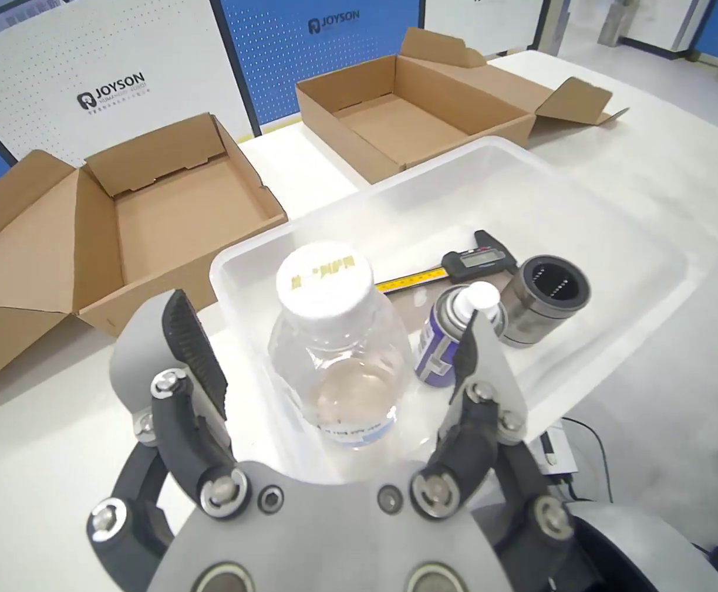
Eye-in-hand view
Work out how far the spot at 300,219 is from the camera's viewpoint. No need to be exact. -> About 0.23 m
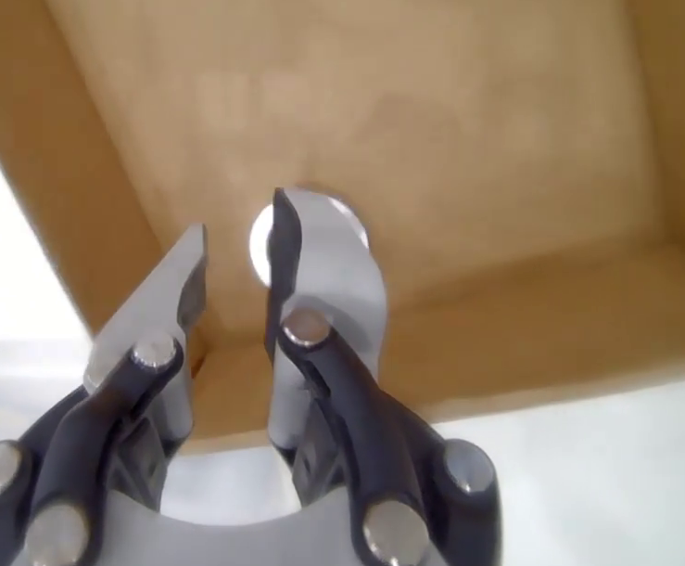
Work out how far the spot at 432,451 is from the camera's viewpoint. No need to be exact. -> About 0.08 m
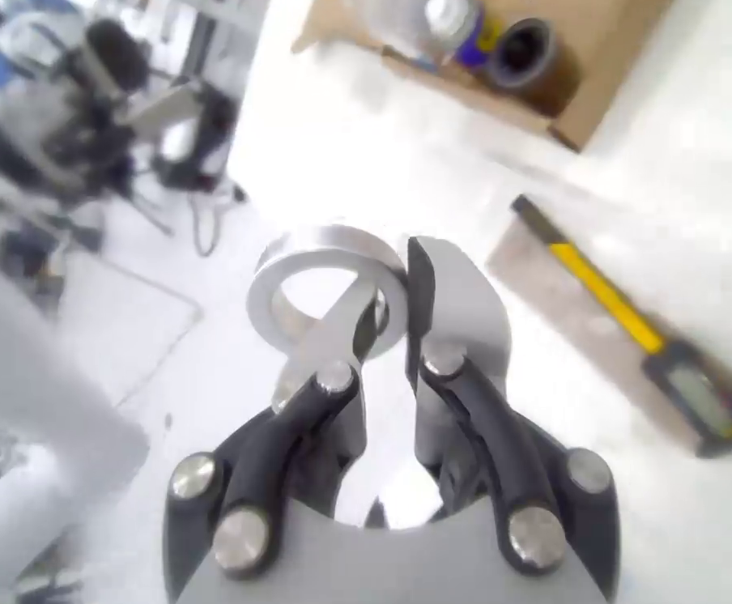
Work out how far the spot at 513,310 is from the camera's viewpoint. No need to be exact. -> About 0.34 m
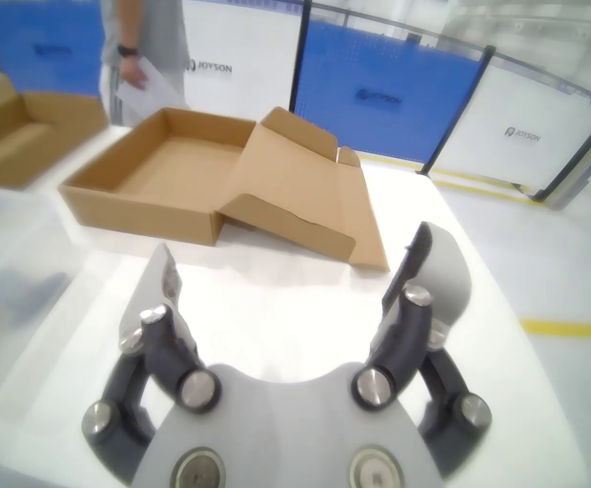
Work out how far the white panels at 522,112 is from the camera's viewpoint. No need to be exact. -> About 2.04 m
